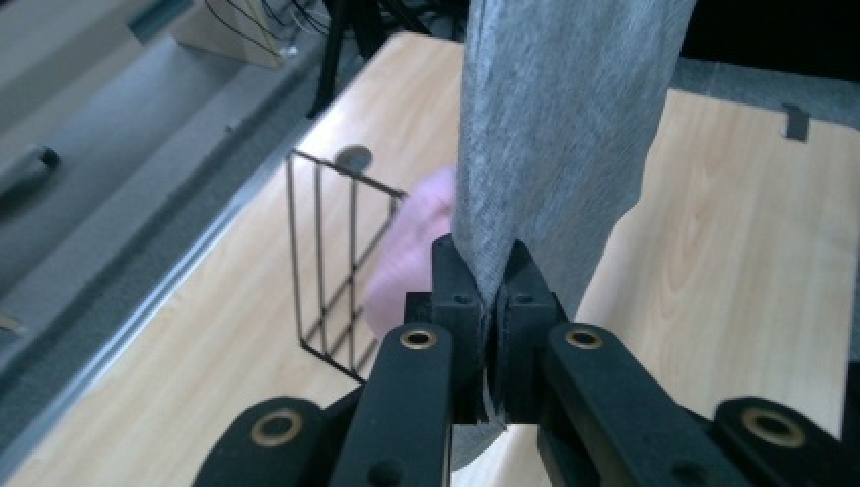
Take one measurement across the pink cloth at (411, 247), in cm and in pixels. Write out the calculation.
True size ≈ 11.0 cm
Edge pixels: (382, 337), (437, 173)
Apparent size = √((437 − 382)² + (337 − 173)²) = 173 px
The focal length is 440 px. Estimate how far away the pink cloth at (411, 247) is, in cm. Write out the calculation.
Distance = focal length × true size / apparent size = 440 × 11.0 / 173 = 28.0 cm
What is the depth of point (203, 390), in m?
0.413
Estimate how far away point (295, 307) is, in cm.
44.7
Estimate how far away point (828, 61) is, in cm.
113.6
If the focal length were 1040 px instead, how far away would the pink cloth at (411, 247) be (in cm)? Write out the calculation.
Distance = focal length × true size / apparent size = 1040 × 11.0 / 173 = 66.1 cm
